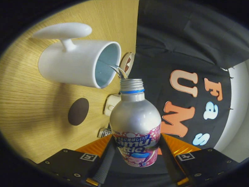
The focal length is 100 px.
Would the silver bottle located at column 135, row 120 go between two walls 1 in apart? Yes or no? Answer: no
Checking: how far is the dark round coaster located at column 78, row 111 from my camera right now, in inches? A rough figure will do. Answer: 10 in
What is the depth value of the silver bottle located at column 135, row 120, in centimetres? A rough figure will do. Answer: 10 cm
